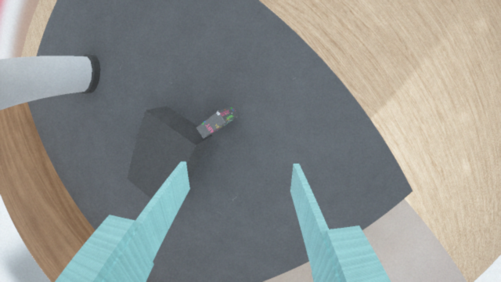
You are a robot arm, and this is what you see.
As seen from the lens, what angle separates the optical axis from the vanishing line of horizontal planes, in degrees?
72 degrees.
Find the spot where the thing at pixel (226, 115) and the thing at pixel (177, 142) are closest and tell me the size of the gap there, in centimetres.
1.6 centimeters.
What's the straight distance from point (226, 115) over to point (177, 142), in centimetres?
7.5 centimeters.
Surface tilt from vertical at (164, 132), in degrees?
90 degrees.
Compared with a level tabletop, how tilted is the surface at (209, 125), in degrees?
0 degrees.
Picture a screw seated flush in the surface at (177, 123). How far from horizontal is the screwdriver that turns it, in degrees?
0 degrees.
